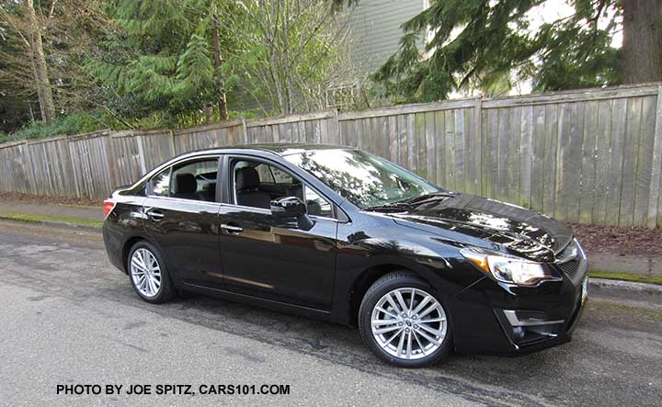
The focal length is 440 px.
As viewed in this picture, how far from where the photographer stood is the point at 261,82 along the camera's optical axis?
1229cm

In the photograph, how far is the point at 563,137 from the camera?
6055 mm

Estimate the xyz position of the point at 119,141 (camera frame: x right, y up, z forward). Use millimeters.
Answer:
(-5478, 1592, 11320)

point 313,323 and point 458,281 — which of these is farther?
point 313,323

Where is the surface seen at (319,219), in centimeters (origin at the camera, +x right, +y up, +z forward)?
(-9, -13, 354)

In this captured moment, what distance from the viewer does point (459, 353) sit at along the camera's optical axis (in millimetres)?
3133

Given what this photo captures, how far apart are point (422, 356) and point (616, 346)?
1.58 m

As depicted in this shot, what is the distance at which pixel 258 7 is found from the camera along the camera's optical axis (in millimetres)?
9359

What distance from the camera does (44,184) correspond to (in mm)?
13789

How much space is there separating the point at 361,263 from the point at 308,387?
0.95m

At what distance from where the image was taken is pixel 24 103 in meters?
21.9

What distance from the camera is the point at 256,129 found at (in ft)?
29.0

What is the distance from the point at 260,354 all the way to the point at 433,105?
191 inches

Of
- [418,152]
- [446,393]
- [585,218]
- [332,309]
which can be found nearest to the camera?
[446,393]

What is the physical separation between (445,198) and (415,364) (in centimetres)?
154

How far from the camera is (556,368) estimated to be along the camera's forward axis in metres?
3.13

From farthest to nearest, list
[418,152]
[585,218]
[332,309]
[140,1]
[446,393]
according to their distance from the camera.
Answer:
1. [140,1]
2. [418,152]
3. [585,218]
4. [332,309]
5. [446,393]

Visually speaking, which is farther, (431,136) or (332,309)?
(431,136)

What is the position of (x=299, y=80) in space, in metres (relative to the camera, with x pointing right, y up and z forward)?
(-0.79, 3.06, 10.88)

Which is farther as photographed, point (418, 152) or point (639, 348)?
point (418, 152)

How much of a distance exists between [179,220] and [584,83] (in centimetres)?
689

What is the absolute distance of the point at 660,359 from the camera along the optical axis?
319 centimetres

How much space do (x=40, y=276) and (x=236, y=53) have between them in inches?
278
